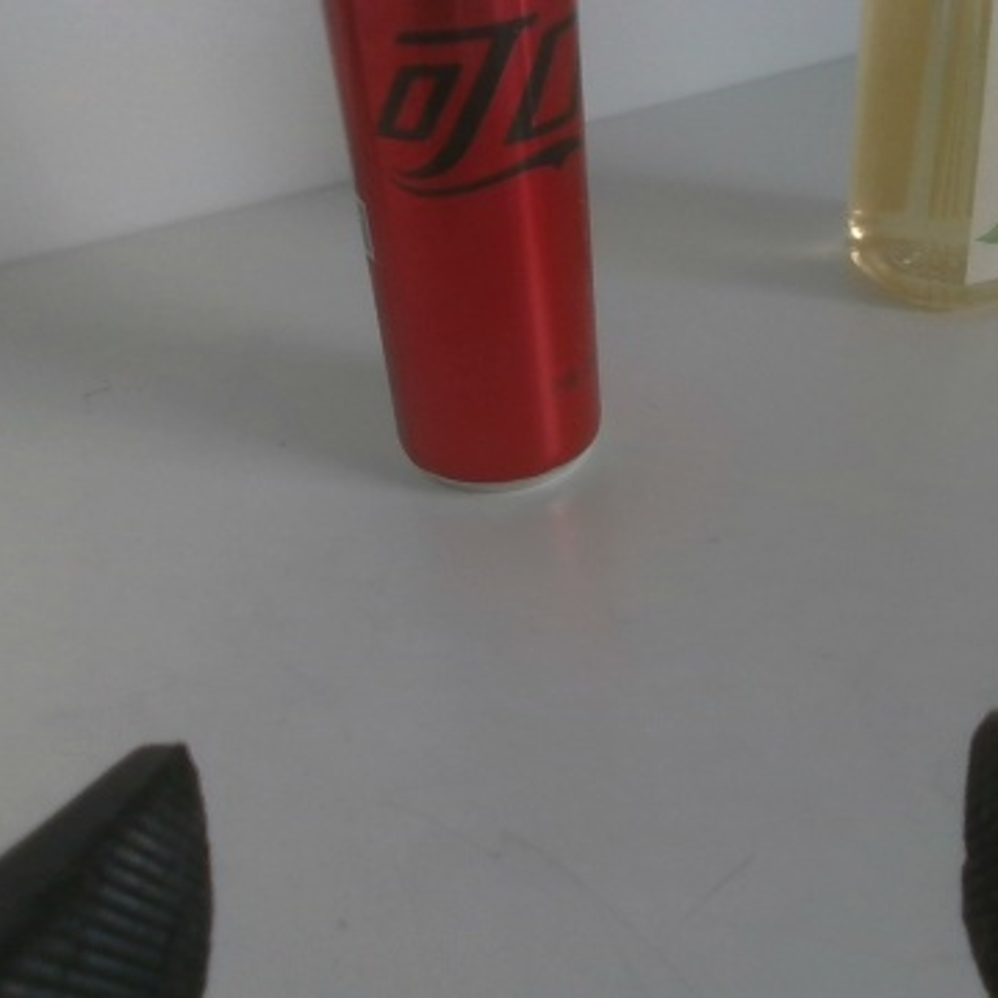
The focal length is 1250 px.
Quick one: fingertip distance to the bottle at pixel x=979, y=67?
Around 296 mm, I'd say.

Along the gripper's forward direction, how far do the fingertips have left to the red cola can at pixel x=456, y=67?
Roughly 169 mm ahead of the tips.

Please give the horizontal and the vertical move that line up the jaws with the red cola can.
23 mm left and 62 mm up should do it.

